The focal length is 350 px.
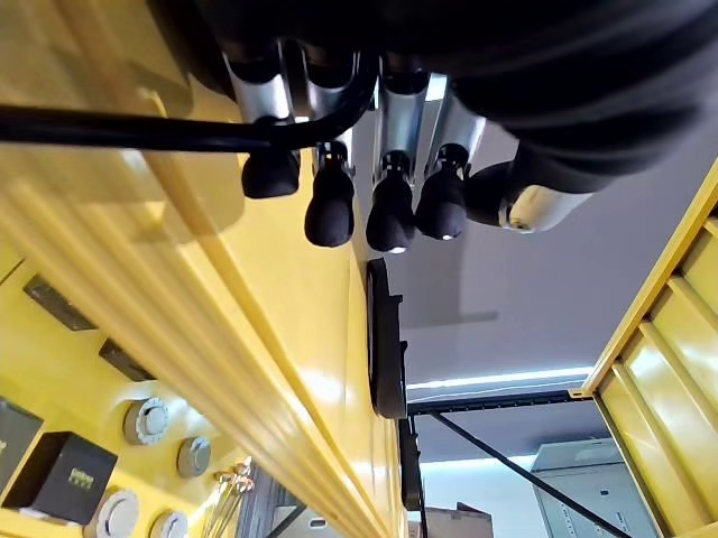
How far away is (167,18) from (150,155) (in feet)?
0.15

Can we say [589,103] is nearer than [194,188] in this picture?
Yes

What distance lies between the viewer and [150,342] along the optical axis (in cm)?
12.3

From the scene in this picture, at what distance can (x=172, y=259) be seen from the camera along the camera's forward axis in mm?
102

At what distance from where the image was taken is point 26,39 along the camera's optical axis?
71 mm

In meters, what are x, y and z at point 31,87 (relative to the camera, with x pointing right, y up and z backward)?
(-0.072, 0.043, -0.073)

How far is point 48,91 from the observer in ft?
0.25

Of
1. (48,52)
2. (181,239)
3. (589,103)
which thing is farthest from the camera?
(181,239)

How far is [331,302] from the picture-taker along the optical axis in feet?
0.86

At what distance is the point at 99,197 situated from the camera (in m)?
0.09

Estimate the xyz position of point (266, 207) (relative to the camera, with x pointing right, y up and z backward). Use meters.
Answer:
(-0.044, 0.036, -0.154)

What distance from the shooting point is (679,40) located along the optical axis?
3.8 centimetres

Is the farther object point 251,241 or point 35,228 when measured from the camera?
point 251,241

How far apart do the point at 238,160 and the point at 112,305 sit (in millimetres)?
65

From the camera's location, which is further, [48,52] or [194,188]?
[194,188]

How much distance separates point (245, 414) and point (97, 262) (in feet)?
0.28

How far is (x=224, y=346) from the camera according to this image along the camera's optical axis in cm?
12.6

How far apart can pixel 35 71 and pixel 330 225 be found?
0.239 ft

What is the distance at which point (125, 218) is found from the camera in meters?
0.09

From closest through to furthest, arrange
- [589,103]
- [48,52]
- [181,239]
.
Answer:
[589,103]
[48,52]
[181,239]

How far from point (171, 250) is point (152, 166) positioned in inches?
0.89

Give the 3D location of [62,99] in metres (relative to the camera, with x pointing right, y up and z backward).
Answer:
(-0.069, 0.043, -0.078)

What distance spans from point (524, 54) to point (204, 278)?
9.9cm
